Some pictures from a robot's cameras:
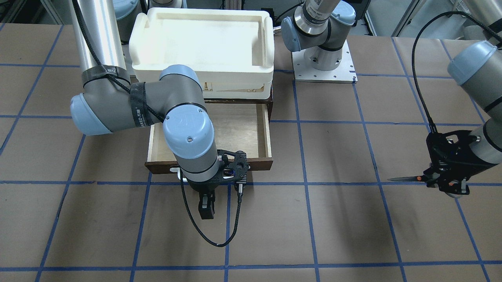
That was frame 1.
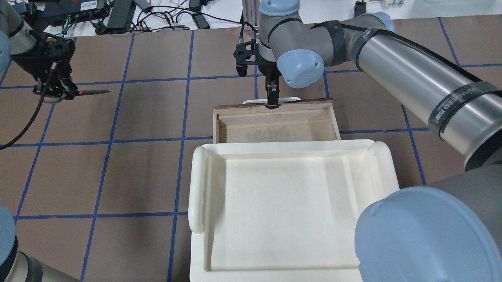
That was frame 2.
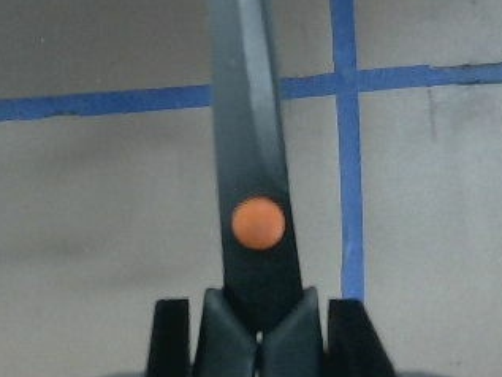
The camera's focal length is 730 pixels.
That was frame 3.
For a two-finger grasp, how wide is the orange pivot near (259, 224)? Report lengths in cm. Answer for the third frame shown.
approximately 1.0 centimeters

